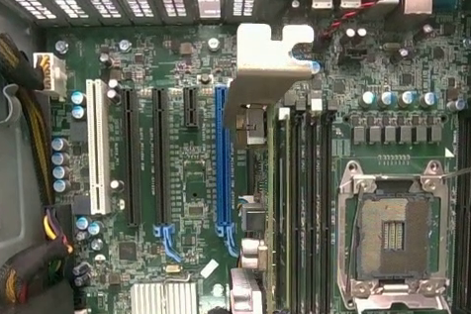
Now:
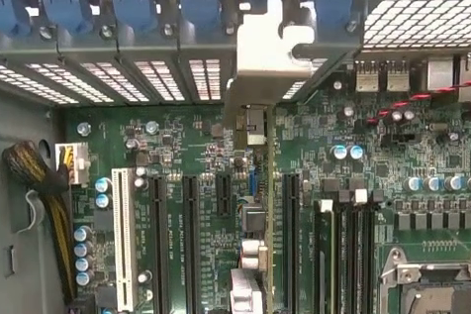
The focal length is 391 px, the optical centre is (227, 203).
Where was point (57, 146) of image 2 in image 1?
[35, 54]
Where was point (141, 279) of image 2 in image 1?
[113, 185]
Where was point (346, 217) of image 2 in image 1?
[306, 131]
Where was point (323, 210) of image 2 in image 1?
[281, 117]
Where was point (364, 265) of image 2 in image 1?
[323, 177]
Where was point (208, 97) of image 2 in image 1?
[175, 13]
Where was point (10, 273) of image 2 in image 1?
out of view
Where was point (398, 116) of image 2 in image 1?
[351, 32]
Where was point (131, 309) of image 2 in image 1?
[103, 212]
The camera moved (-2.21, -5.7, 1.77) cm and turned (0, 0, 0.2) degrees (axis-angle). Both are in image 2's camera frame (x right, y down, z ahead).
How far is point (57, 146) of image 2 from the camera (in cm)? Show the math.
Same point in image 1: (35, 54)
Lens distortion: small
With the camera's turn undone = (35, 54) rotated by (0, 0, -0.2) degrees = (34, 55)
Shift in y = 55 − 146 = -91 px
Pixels from centre = 55 − 203 = -148 px
Depth = (focal length × move down − pixels from centre × move ahead) ÷ shift = (391 × (-5.7) − (-148) × 1.77) ÷ (-91) = (-2228.7 − (-261.96)) ÷ (-91) = -1966.74 ÷ (-91) = 21.6 cm
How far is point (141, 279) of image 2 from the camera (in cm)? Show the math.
Same point in image 1: (113, 185)
Lens distortion: small
With the camera's turn undone = (113, 185) rotated by (0, 0, -0.2) degrees = (113, 185)
Shift in y = 185 − 279 = -94 px
Pixels from centre = 185 − 203 = -18 px
Depth = (focal length × move down − pixels from centre × move ahead) ÷ shift = (391 × (-5.7) − (-18) × 1.77) ÷ (-94) = (-2228.7 − (-31.86)) ÷ (-94) = -2196.84 ÷ (-94) = 23.4 cm
